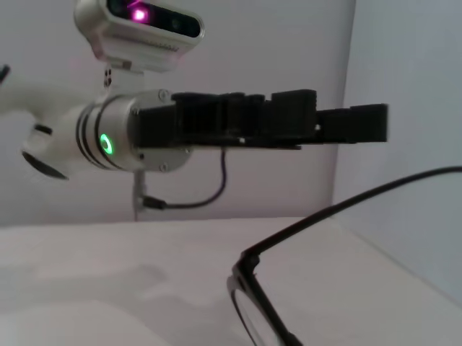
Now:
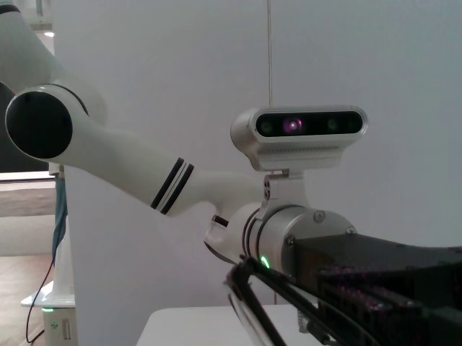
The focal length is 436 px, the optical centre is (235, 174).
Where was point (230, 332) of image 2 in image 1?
[81, 247]
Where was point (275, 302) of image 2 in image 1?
[132, 219]
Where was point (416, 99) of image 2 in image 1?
[278, 24]
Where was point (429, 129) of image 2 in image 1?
[288, 55]
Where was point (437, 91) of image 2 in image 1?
[298, 18]
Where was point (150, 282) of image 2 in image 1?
out of view
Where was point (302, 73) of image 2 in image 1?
out of view
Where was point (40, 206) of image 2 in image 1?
out of view
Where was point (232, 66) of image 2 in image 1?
out of view
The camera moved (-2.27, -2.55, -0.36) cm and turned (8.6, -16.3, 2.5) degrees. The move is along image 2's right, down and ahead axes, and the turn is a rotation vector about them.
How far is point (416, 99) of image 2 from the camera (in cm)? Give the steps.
Same point in image 1: (278, 24)
Lens distortion: small
Without the rotation = (278, 24) rotated by (-8.6, 16.3, -2.5) degrees = (401, 82)
Disparity in y = 82 - 99 = -17 px
Pixels from centre = 82 - 174 = -92 px
Depth = (focal length * move down - pixels from centre * move ahead) / disparity = (436 * (-2.55) - (-92) * (-0.36)) / (-17) = (-1111.8 - 33.12) / (-17) = -1144.92 / (-17) = 67.3 cm
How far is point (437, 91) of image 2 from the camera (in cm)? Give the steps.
Same point in image 1: (298, 18)
Lens distortion: small
Without the rotation = (298, 18) rotated by (-8.6, 16.3, -2.5) degrees = (422, 74)
Disparity in y = 74 - 91 = -17 px
Pixels from centre = 74 - 174 = -100 px
Depth = (focal length * move down - pixels from centre * move ahead) / disparity = (436 * (-2.55) - (-100) * (-0.36)) / (-17) = (-1111.8 - 36) / (-17) = -1147.8 / (-17) = 67.5 cm
